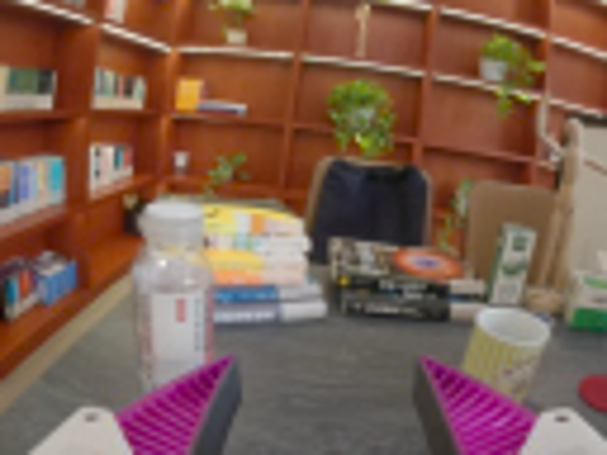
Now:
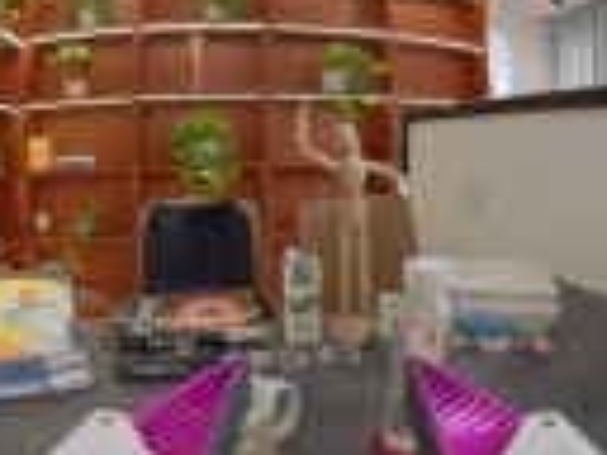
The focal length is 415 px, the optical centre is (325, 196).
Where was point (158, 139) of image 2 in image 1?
[315, 99]
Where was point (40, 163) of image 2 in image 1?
[189, 103]
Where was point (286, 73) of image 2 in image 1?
[447, 55]
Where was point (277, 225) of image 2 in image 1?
hidden
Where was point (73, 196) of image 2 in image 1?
[219, 140]
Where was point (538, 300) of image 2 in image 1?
out of view
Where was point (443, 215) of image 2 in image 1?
[592, 218]
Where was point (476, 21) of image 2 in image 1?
out of view
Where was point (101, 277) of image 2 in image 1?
hidden
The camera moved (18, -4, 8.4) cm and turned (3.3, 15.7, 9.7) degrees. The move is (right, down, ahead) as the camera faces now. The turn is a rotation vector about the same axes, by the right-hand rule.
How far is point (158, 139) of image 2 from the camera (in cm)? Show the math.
In image 1: (315, 99)
Lens distortion: too large to triangulate
Depth by eye: about 240.9 cm
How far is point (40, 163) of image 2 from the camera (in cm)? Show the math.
In image 1: (189, 103)
Lens distortion: too large to triangulate
Depth by eye: about 217.7 cm
